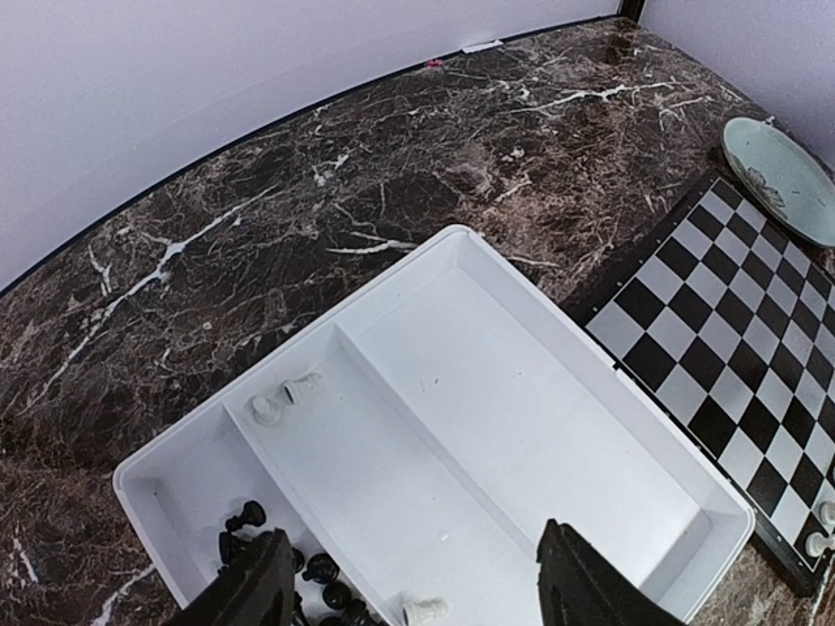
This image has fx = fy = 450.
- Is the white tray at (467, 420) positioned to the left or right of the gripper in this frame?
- right
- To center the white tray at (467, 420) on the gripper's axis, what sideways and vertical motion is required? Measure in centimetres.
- 3.3 centimetres right, 7.7 centimetres down
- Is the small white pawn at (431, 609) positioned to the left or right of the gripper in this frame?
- right
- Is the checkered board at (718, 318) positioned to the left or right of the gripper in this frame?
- right
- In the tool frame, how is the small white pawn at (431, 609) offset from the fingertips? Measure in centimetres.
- 1.0 centimetres right, 14.3 centimetres down, 6.1 centimetres forward
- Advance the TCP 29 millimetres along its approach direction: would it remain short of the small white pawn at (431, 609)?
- yes
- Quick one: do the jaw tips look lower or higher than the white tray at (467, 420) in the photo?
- lower
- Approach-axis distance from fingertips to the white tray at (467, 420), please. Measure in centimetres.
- 15.2 centimetres
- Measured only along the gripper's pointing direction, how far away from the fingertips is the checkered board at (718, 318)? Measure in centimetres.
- 19.3 centimetres
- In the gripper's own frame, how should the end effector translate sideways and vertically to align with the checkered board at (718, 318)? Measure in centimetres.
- 22.9 centimetres right, 2.9 centimetres down
